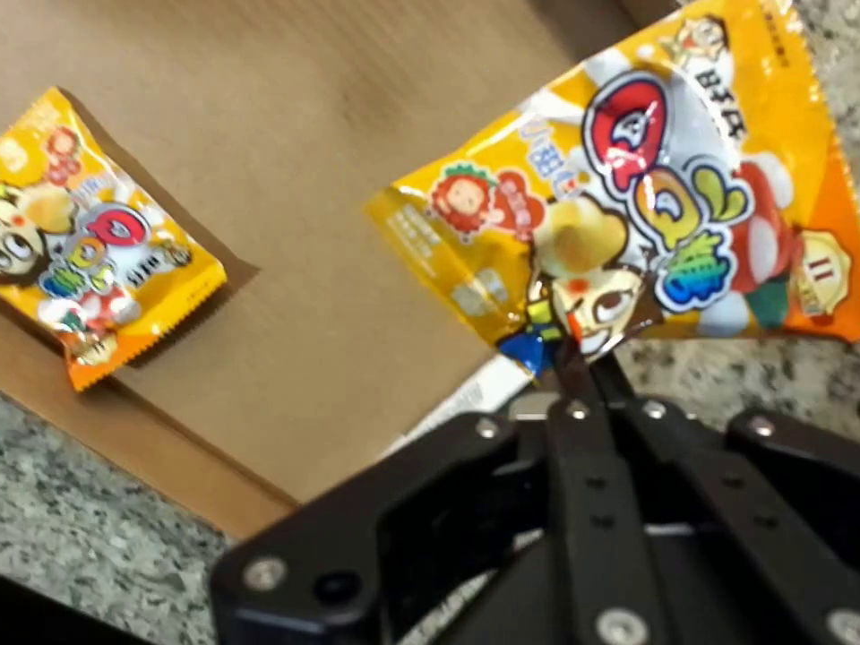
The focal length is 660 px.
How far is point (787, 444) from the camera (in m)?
0.12
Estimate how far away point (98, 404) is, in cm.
33.4
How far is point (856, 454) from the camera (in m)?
0.11
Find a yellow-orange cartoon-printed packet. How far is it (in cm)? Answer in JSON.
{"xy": [40, 218], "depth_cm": 29.2}
